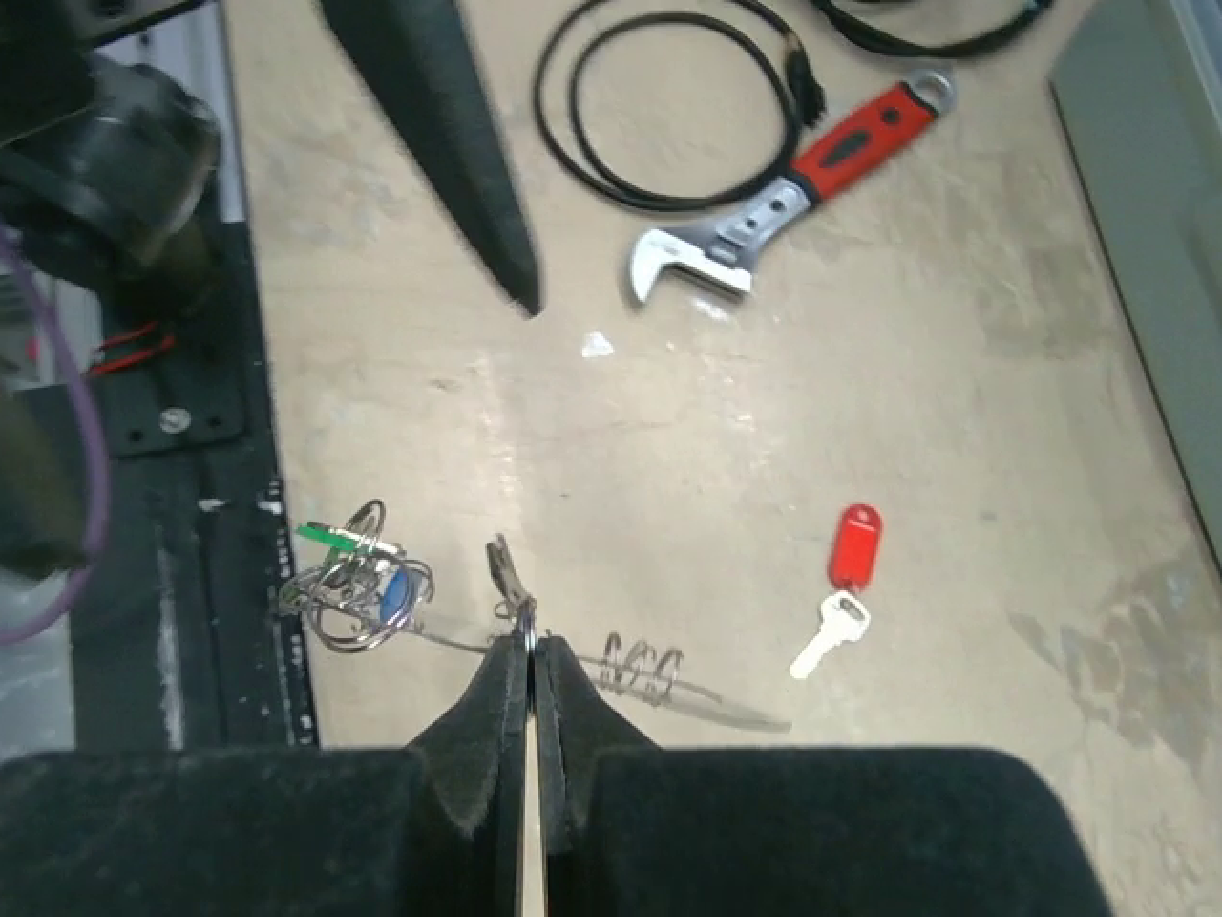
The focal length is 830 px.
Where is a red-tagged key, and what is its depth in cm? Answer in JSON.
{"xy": [858, 524], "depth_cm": 44.6}
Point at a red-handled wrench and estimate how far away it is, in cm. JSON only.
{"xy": [711, 247], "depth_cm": 47.7}
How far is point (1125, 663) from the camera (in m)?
0.44
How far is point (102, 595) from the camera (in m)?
0.41
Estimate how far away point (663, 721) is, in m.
0.42
